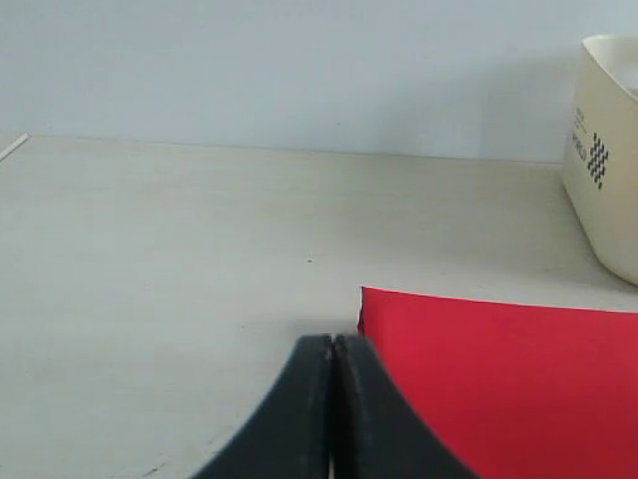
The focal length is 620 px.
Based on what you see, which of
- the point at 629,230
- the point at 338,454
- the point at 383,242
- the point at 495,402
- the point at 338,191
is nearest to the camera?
the point at 338,454

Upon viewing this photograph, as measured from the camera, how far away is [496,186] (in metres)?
0.61

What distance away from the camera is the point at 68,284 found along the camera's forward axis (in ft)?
1.52

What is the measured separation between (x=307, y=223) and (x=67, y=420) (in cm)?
25.5

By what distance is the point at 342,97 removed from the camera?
2.086 ft

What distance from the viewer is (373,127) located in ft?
2.14

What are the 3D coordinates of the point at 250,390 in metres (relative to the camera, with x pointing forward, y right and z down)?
(0.377, -0.041, 0.090)

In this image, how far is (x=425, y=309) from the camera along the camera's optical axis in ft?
1.36

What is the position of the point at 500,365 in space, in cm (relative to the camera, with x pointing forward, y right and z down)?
(37.8, 11.0, 7.6)

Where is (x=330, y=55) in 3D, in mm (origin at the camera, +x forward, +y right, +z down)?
(612, 12, -184)

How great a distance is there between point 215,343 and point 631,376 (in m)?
0.26

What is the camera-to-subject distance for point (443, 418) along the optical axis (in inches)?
13.54

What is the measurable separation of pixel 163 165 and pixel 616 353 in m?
0.45

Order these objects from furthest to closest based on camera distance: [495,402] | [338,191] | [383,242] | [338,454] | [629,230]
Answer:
1. [338,191]
2. [383,242]
3. [629,230]
4. [495,402]
5. [338,454]

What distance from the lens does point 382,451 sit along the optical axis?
77 millimetres

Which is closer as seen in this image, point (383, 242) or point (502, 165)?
point (383, 242)

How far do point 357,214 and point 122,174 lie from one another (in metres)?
0.24

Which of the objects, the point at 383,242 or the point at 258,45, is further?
the point at 258,45

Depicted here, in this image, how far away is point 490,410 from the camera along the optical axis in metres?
0.35

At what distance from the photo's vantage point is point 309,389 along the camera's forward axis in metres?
0.09

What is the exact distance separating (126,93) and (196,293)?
297 millimetres

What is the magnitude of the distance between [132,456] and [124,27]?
1.431 feet

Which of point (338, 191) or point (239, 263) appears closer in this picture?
point (239, 263)
